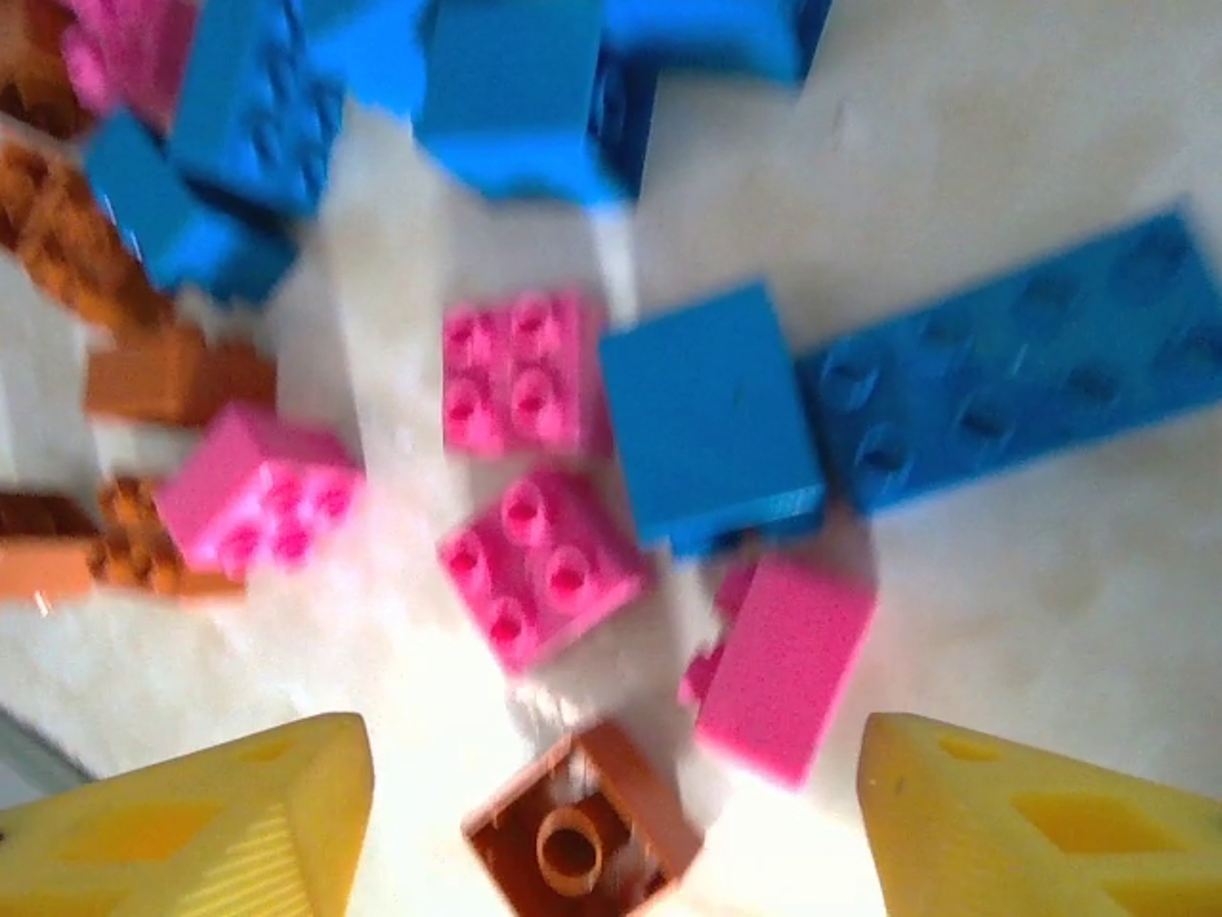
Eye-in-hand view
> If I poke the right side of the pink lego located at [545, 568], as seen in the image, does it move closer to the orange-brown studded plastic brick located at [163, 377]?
yes
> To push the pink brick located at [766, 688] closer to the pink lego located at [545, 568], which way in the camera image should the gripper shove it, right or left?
left
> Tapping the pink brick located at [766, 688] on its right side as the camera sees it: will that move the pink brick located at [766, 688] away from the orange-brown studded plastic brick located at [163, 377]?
no
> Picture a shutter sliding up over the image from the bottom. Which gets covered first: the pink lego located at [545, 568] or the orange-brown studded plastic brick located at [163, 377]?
the pink lego
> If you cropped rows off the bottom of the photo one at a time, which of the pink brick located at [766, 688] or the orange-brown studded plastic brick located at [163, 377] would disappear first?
the pink brick
